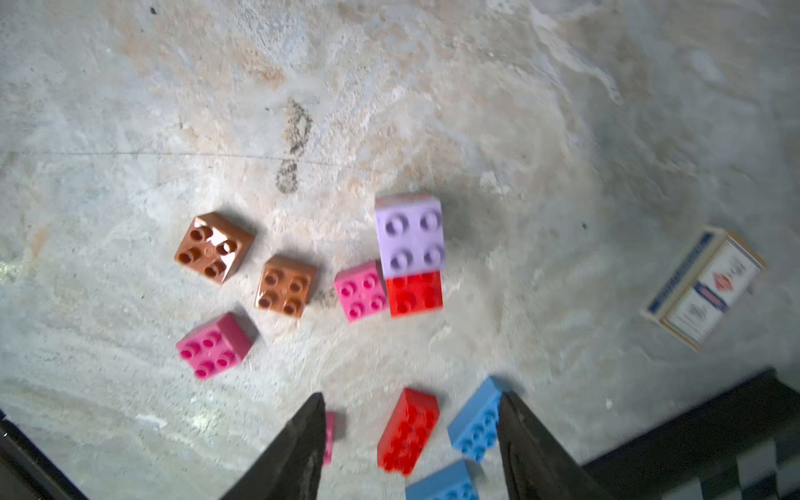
(1) For a straight-on approach to the lilac lego brick at (406, 214), what lateral and vertical repositioning does the gripper need first in millimetres? Answer in JSON. Positive means left and down.
Solution: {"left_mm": 2, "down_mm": -37}
(2) How much approach distance remains between the fingertips and the lilac lego brick at (406, 214) in millimetres? Answer in JSON.
Solution: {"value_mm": 74}
(3) what's the forward distance to the blue brick at (448, 485) from the fingertips along the gripper's axis
[millimetres] Answer in JSON.
Solution: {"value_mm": 78}
(4) sideways offset the small pink brick at (215, 346) vs gripper
[millimetres] Answer in JSON. Count left as positive.
Solution: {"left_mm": 131}
